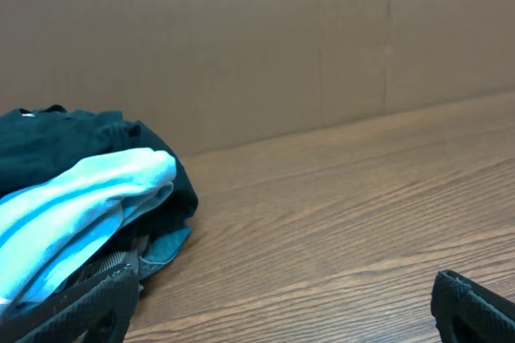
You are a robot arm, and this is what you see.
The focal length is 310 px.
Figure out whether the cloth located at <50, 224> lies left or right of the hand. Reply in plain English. From what I can see, left.
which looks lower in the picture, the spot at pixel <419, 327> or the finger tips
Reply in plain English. The spot at pixel <419, 327> is lower in the picture.
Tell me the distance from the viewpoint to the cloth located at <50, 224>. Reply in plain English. Roughly 23.3 cm from the viewpoint.
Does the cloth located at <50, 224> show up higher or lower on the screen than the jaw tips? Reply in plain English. In the frame, the cloth located at <50, 224> appears higher than the jaw tips.
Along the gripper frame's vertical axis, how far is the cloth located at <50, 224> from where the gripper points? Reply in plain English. It's 6.6 cm down.
